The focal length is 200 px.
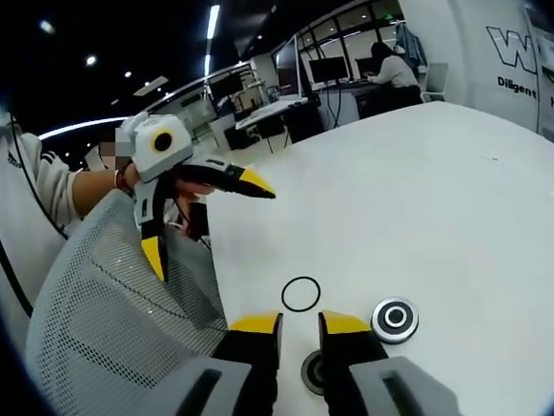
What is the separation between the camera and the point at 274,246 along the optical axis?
27.8 centimetres

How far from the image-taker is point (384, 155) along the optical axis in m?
0.39

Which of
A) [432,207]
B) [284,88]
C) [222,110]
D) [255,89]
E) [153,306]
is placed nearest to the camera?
[153,306]

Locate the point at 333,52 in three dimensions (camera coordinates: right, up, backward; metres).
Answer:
(1.091, 3.320, -3.206)

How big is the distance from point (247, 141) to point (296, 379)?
3.92 metres

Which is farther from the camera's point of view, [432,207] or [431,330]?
[432,207]

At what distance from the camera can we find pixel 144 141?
179 mm

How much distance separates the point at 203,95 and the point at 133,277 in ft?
17.57

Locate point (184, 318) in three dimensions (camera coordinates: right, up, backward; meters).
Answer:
(-0.109, -0.124, -0.190)

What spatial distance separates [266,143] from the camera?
337.2 cm

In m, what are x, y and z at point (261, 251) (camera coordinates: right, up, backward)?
(-0.022, -0.061, -0.280)

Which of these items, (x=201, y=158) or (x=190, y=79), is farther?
(x=190, y=79)

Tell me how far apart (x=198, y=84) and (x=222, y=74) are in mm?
660

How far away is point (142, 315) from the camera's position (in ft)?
0.50

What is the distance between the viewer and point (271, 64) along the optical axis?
3.96m

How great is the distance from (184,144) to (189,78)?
18.036 feet

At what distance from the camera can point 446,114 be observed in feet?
1.68

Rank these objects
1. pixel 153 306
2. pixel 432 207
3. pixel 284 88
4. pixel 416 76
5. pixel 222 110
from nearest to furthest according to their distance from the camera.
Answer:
pixel 153 306 → pixel 432 207 → pixel 284 88 → pixel 416 76 → pixel 222 110

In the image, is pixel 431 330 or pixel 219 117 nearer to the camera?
pixel 431 330

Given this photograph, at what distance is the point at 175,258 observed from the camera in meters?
0.26

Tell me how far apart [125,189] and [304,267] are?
284mm

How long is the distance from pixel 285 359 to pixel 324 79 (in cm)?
285.9

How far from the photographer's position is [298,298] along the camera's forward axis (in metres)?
0.20
